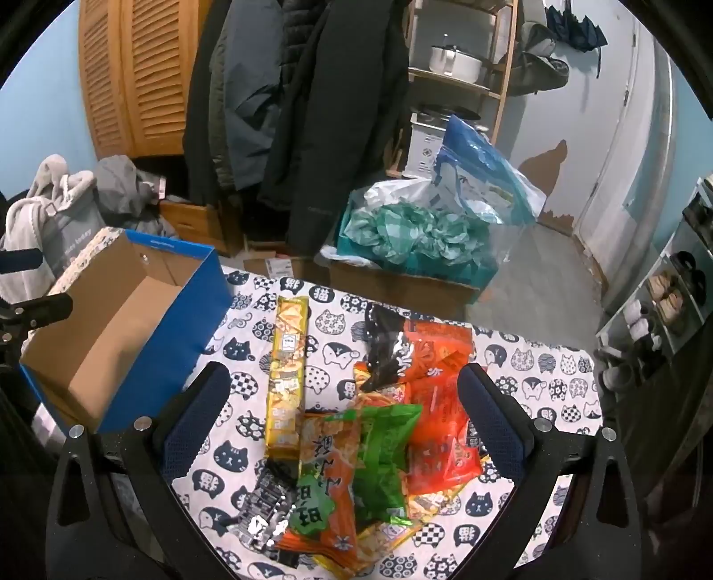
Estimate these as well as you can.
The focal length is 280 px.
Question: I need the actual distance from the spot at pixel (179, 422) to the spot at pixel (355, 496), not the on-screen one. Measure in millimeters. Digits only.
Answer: 218

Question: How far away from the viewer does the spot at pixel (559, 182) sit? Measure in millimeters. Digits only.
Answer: 1176

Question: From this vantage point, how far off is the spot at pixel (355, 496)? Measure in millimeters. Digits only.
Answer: 205

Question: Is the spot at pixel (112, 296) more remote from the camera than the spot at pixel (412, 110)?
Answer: no

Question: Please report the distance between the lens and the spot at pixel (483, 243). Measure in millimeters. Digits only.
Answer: 473

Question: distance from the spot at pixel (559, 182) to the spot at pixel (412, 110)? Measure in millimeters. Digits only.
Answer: 1211

